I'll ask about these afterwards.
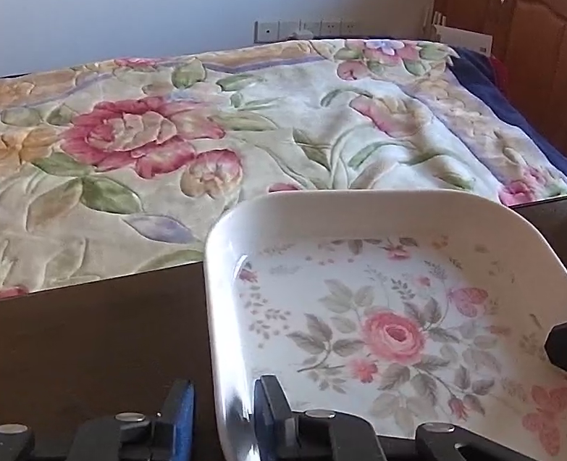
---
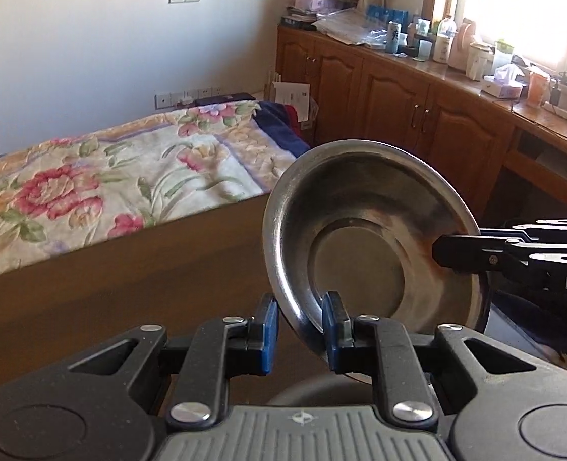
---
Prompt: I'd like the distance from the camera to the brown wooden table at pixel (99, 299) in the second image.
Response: The camera is 33.3 centimeters from the brown wooden table at pixel (99, 299) in the second image.

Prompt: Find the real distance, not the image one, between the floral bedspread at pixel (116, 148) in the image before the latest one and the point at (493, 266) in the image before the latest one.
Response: ~70.7 centimeters

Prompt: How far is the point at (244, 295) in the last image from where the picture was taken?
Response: The depth is 35.7 centimeters.

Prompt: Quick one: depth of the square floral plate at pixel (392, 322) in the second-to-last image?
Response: Somewhere near 19.5 centimeters.

